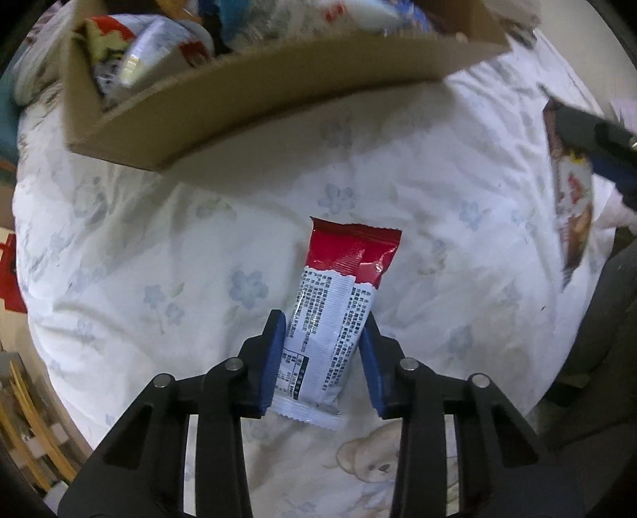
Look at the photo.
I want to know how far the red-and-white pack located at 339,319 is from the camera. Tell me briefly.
The red-and-white pack located at 339,319 has a depth from the camera of 0.094 meters.
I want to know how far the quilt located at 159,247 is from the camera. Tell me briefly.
The quilt located at 159,247 has a depth from the camera of 0.117 meters.
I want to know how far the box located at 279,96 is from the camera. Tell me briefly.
The box located at 279,96 has a depth from the camera of 0.114 meters.
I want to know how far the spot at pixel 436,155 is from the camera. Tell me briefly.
The spot at pixel 436,155 has a depth from the camera of 0.139 meters.
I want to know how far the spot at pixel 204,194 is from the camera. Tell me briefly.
The spot at pixel 204,194 has a depth from the camera of 0.123 meters.
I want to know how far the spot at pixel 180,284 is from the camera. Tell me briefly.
The spot at pixel 180,284 has a depth from the camera of 0.116 meters.
